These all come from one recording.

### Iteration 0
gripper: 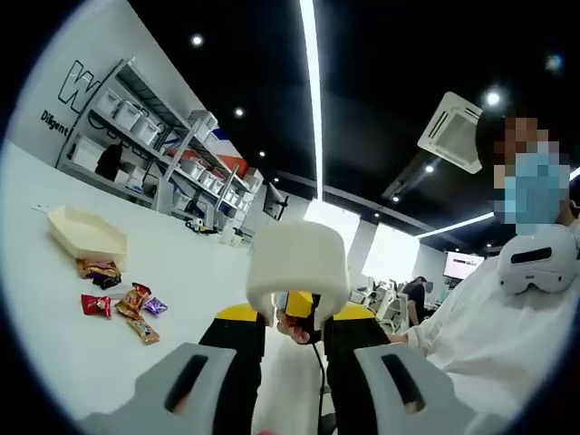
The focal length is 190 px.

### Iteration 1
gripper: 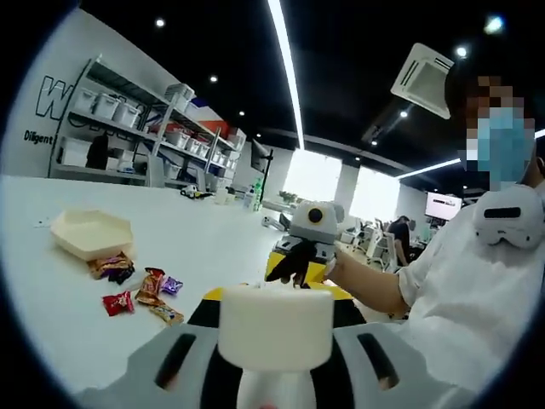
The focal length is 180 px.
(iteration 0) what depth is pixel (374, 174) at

12.2 feet

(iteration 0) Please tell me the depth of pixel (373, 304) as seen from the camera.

13.5 feet

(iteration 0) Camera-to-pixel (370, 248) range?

17.8 feet

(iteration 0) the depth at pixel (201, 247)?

2.5 feet

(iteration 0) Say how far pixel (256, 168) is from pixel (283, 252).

18.0 feet

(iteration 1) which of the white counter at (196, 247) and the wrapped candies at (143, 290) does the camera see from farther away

the white counter

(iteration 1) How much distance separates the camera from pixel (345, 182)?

17.8 feet

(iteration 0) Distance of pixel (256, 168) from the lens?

17.3 feet

